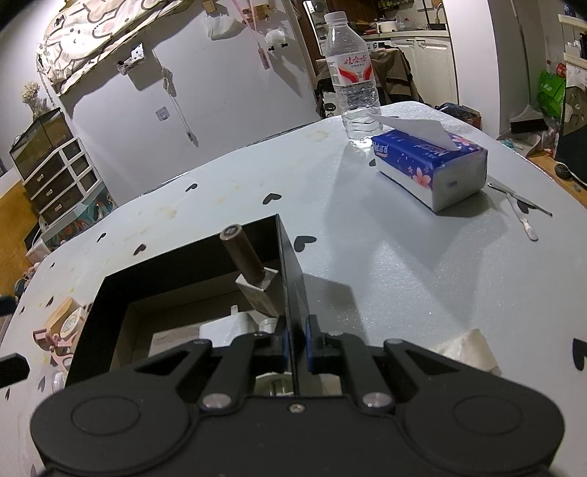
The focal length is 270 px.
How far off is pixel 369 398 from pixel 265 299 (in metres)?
0.151

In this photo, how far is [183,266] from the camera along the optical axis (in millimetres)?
231

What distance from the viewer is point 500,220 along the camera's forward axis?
0.222 metres

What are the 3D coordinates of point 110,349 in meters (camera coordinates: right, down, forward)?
(-0.180, 0.090, 0.205)

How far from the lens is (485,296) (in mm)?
176

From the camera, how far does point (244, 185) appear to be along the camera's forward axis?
16.90 inches

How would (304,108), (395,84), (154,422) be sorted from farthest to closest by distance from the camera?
(304,108) > (395,84) > (154,422)

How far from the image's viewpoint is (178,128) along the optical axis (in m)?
1.058

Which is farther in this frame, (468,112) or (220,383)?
(468,112)

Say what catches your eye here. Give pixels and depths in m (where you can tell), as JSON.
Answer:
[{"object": "blue tissue pack", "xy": [429, 165], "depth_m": 0.227}, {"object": "crumpled tissue", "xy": [466, 349], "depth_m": 0.146}, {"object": "black open box", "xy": [290, 264]}, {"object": "white charger block", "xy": [228, 327], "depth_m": 0.194}, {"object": "brown-capped bottle", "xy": [244, 257], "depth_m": 0.186}, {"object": "water bottle", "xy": [352, 81]}]

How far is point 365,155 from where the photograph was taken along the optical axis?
15.17 inches

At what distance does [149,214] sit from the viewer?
48.2 cm

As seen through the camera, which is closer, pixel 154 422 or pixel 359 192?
pixel 154 422

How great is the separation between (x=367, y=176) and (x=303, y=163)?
0.122 meters

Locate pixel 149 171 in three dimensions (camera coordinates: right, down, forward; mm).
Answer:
(-728, -409, 1149)

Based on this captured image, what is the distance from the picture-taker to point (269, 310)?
21.0 cm

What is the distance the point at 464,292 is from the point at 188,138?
48.95 inches

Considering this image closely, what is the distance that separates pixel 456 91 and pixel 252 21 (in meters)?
1.414
